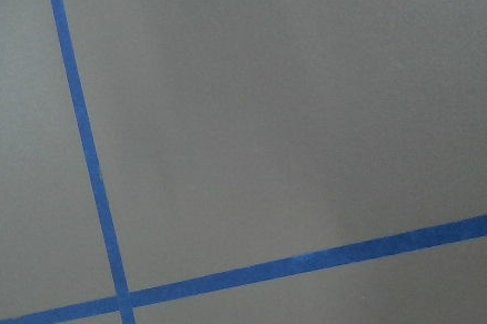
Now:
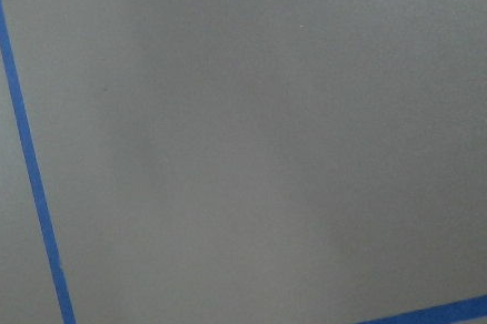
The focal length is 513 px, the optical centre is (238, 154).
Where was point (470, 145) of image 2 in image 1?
out of view
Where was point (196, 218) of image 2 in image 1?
[245, 124]
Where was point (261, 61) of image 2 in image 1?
out of view
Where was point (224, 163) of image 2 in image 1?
[277, 67]
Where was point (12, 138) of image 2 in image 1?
[52, 47]
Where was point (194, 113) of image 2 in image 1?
[246, 16]
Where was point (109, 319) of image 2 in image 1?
[151, 229]
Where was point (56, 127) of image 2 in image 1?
[98, 34]
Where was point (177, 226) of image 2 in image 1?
[225, 134]
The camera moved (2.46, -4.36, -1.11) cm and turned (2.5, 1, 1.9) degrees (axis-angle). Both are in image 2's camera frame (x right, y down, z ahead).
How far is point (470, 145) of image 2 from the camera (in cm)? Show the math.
Same point in image 1: out of view, so can't triangulate
Estimated depth: about 26.1 cm
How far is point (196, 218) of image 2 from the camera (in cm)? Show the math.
Same point in image 1: (245, 124)
Lens distortion: small
Corrected for the turn = (245, 124) rotated by (-2.5, -1, -1.9) degrees = (235, 146)
Parallax in y = 146 - 218 = -72 px
Pixels from centre = 146 - 154 = -8 px
Depth = (focal length * move down - pixels from centre * move ahead) / parallax = (513 * (-4.36) - (-8) * (-1.11)) / (-72) = (-2236.68 - 8.88) / (-72) = -2245.56 / (-72) = 31.2 cm
